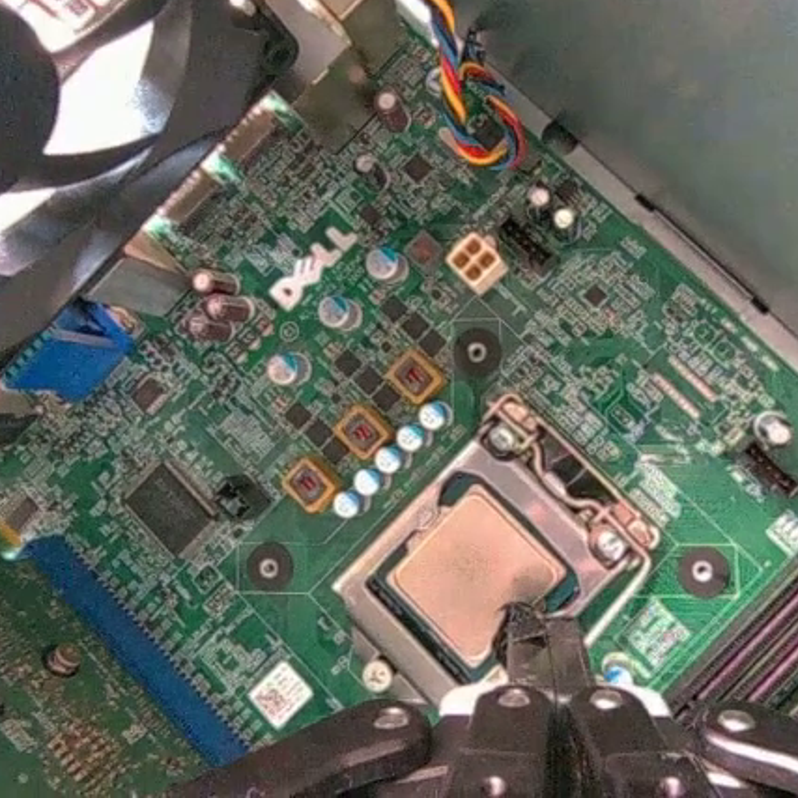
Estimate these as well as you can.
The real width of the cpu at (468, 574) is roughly 0.033 metres.
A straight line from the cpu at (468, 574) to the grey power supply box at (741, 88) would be 0.122 metres long.
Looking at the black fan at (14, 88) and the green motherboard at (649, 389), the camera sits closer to the black fan.
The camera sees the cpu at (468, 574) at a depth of 0.178 metres.
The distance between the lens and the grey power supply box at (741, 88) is 0.114 metres.
